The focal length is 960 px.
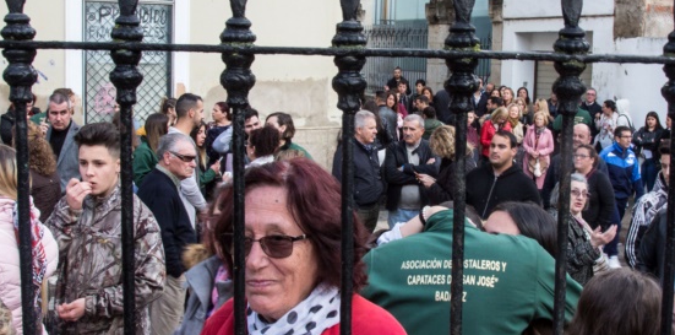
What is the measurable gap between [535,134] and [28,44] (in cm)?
962

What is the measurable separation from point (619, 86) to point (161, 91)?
1084cm

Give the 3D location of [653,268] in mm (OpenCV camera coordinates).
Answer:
(1804, 573, 5413)

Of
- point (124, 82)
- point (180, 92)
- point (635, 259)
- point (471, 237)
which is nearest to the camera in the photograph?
point (124, 82)

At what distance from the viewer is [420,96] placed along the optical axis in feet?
56.9

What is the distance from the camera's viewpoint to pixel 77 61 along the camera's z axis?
1219 centimetres

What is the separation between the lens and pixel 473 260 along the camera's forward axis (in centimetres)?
320

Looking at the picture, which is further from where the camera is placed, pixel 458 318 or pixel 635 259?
pixel 635 259

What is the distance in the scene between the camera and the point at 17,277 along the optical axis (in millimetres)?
4258

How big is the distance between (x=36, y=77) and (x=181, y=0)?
1108cm

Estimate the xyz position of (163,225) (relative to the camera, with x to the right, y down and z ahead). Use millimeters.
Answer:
(-1013, 338, 5654)

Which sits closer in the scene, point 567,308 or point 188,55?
point 567,308

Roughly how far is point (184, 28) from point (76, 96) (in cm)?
171

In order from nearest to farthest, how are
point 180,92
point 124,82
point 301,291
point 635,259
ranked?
point 124,82 → point 301,291 → point 635,259 → point 180,92

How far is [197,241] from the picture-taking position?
5972 millimetres

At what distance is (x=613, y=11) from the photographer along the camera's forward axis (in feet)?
65.7

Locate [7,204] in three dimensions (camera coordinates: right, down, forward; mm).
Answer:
(-1490, 169, 4420)

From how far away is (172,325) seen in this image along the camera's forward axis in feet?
19.3

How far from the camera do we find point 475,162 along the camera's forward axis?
7722 millimetres

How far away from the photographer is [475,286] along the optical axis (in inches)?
126

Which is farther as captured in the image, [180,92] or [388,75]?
[388,75]

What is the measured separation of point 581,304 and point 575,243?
307 centimetres

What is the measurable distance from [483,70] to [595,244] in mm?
17548
